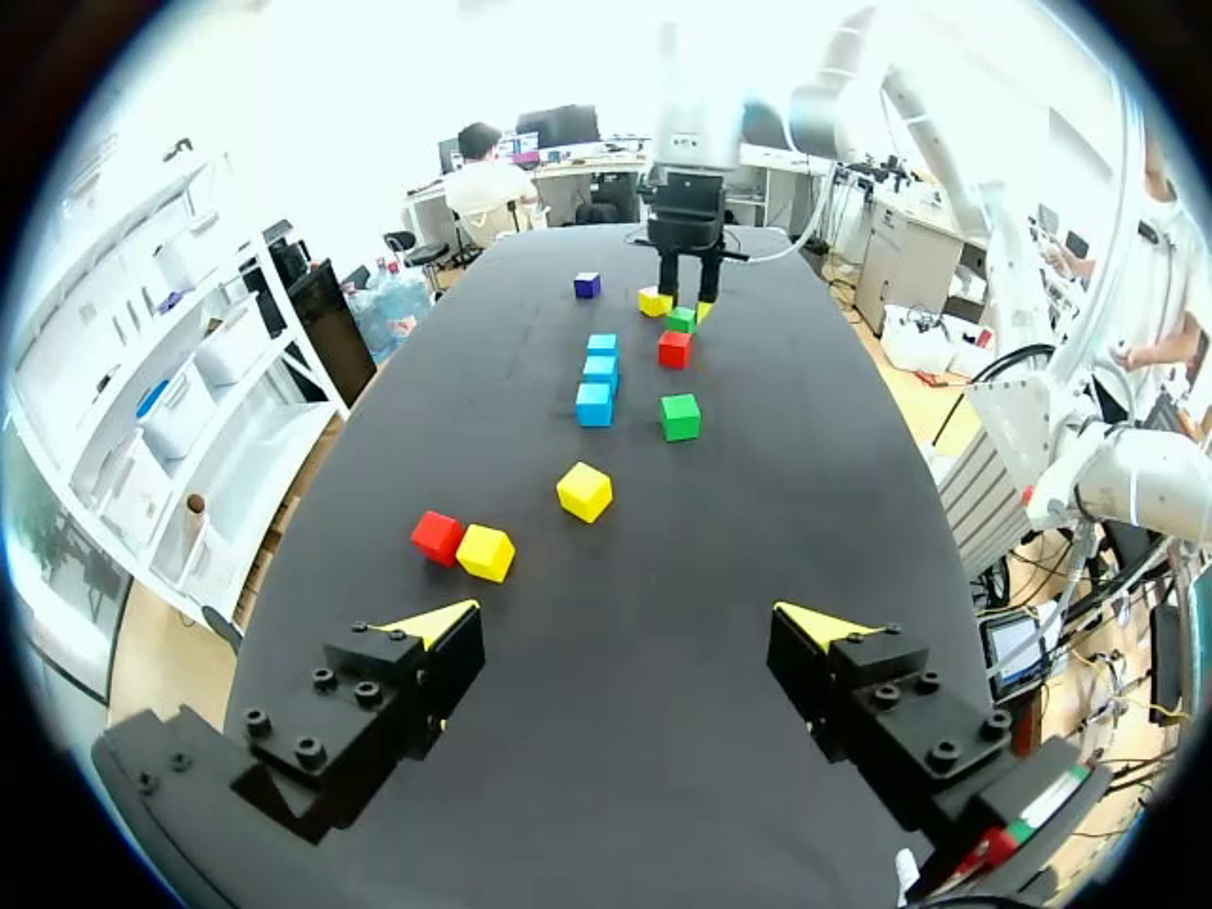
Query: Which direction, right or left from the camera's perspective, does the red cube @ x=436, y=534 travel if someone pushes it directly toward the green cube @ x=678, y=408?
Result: Right.
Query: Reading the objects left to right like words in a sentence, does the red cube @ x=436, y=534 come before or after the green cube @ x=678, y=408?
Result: Before.
